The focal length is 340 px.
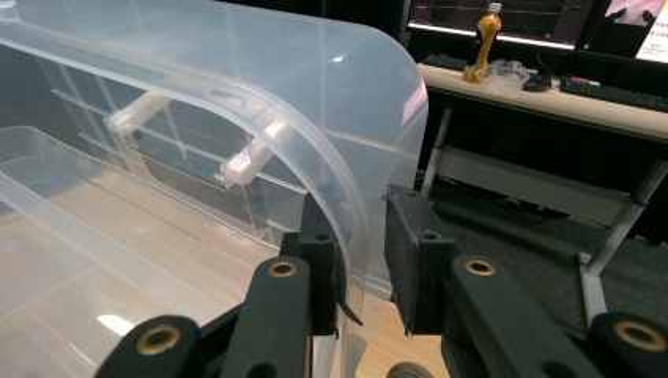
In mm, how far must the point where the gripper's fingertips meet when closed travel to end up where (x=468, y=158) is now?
1479

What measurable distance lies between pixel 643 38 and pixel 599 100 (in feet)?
0.772

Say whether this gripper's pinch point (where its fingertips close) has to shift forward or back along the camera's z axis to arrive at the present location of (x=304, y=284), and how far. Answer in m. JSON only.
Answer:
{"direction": "back", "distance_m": 0.045}

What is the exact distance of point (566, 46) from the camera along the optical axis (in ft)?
3.693

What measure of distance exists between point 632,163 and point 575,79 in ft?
1.567

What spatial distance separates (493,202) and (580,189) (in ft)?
1.793

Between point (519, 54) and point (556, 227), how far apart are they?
0.966 metres

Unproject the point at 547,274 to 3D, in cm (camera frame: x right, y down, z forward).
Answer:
(88.4, 35.6, 140.5)

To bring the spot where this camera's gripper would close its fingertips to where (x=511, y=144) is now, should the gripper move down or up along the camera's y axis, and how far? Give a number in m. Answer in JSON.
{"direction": "up", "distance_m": 0.214}

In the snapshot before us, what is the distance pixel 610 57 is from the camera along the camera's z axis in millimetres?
1101

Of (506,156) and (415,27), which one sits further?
(506,156)

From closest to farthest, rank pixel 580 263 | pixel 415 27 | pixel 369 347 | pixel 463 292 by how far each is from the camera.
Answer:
pixel 463 292
pixel 369 347
pixel 415 27
pixel 580 263

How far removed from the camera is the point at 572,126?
814 mm

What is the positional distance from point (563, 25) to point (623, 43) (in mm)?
181

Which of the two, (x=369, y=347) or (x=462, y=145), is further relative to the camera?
(x=462, y=145)

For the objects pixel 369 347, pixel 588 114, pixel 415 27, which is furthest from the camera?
pixel 415 27

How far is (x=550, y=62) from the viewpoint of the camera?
1.208m

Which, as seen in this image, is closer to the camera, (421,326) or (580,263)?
(421,326)

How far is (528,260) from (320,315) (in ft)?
5.419

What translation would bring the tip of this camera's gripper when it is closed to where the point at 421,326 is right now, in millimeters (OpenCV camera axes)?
(12, 26, -33)

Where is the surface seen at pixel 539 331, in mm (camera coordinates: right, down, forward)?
(33, 23, 54)

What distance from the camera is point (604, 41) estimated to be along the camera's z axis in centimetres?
108.8

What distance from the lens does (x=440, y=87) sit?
3.088 ft

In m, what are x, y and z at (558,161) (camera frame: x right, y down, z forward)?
(1.016, -0.123, 1.536)

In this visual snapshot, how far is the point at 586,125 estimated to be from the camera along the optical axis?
80.4 cm

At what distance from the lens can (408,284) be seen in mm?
81

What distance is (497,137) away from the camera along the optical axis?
1592mm
